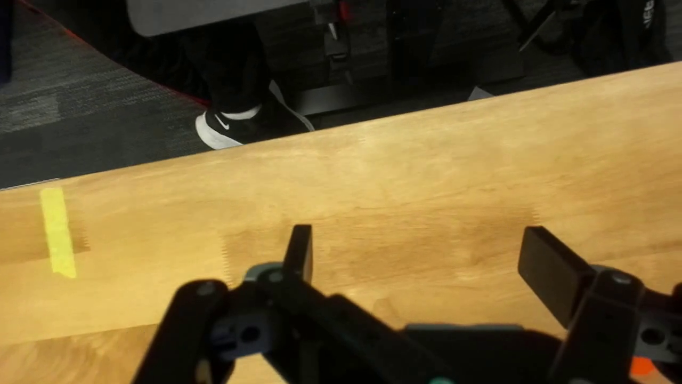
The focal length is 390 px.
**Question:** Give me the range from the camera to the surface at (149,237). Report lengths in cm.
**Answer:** It's about 36.8 centimeters away.

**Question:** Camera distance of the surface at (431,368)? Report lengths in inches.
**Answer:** About 2.8 inches from the camera.

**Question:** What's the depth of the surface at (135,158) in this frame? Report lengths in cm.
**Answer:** I'd say 120.0 centimeters.

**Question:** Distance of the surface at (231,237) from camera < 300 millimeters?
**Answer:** No.

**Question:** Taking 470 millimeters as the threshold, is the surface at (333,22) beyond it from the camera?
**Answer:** No.

